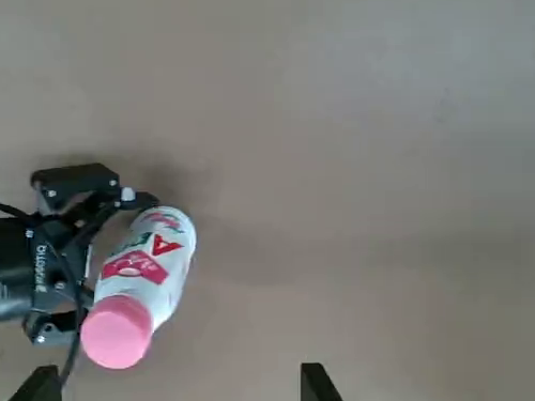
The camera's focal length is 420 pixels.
Check the distance from my fingertips to the pink cap at x=118, y=336. (Unit: cm) Format: JSON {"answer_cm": 9}
